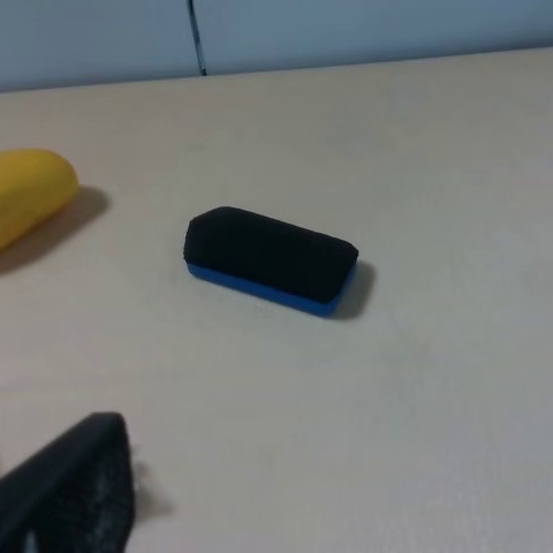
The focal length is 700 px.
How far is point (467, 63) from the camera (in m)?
0.686
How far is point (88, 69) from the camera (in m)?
0.649
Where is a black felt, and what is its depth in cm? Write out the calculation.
Pixel: (230, 241)
Opposite edges: (189, 228), (346, 275)
Size in the image = √((346 - 189)² + (275 - 228)²) = 164 px
Physical size ≈ 11.6 cm
Distance = focal length × physical size / size in the image = 700 × 11.6 / 164 = 49.5 cm
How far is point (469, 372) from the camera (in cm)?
44.8
